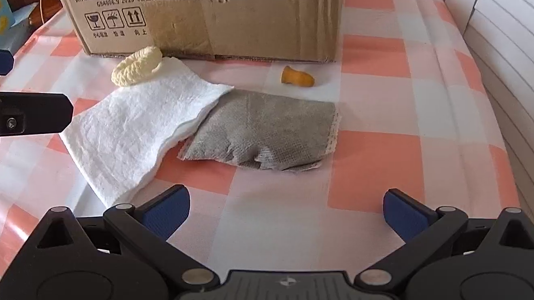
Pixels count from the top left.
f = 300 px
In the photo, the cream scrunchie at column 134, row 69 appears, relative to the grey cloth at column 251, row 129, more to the left.
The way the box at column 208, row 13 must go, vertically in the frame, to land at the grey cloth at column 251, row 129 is down.
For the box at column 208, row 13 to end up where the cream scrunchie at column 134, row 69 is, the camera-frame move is 6 centimetres to the left, 4 centimetres down and 0 centimetres forward.
